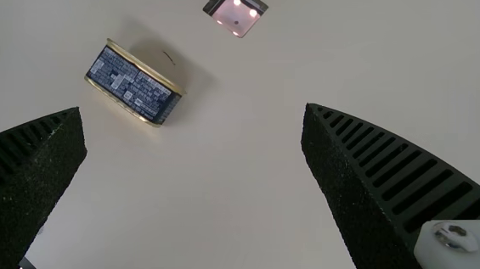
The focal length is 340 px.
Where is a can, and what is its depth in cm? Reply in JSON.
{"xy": [134, 84], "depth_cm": 33.9}
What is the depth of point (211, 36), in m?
0.393
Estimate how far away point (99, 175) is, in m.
0.383
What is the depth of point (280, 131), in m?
0.369
